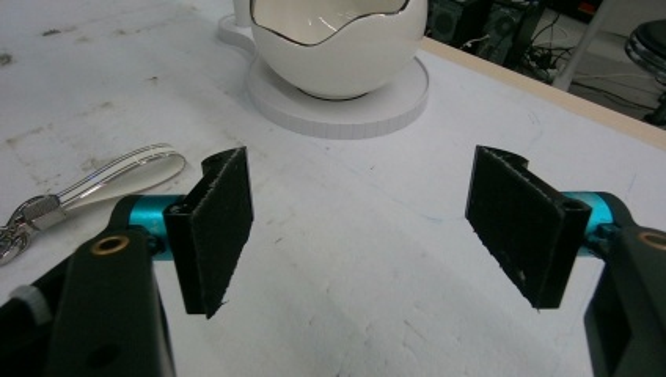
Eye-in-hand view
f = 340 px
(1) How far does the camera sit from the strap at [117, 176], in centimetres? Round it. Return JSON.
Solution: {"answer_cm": 21}
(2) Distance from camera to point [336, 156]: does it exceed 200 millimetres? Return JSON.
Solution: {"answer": true}
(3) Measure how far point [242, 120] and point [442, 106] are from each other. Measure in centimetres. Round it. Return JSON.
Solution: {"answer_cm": 18}
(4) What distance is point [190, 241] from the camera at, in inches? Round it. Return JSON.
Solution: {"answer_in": 3}
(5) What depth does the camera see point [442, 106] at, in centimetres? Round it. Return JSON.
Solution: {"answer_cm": 31}
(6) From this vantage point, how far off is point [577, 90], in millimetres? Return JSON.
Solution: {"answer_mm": 1577}
